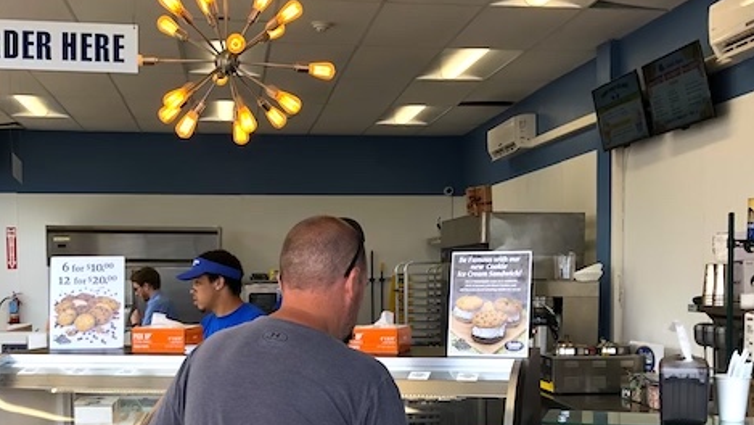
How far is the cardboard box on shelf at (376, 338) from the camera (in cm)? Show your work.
Edge pixels: (349, 341), (411, 341)
Physical span ≈ 17.4 cm
Span in the image = 411 − 349 = 62 px
Focal length ≈ 910 px
Distance from the camera = focal length × physical span ÷ span in the image = 910 × 17.4 ÷ 62 = 255.4 cm
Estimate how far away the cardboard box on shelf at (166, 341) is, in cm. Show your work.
Edge pixels: (130, 339), (202, 339)
Physical span ≈ 20.8 cm
Span in the image = 202 − 130 = 72 px
Distance from the camera = focal length × physical span ÷ span in the image = 910 × 20.8 ÷ 72 = 262.9 cm
